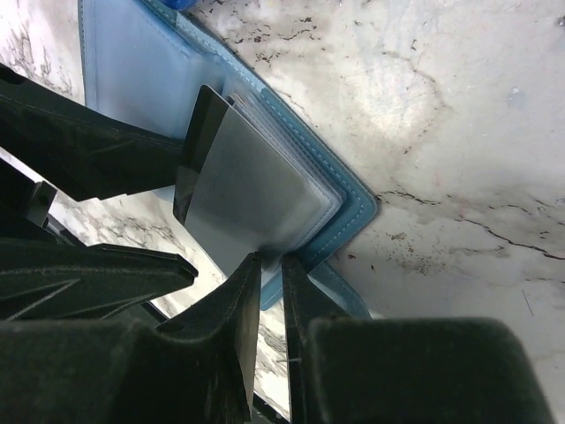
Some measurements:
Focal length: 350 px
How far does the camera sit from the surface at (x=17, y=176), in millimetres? 170
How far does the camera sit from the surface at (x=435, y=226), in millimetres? 104
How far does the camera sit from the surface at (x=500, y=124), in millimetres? 82
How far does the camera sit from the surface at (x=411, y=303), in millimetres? 123
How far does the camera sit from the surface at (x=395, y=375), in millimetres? 30
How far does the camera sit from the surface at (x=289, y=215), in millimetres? 129
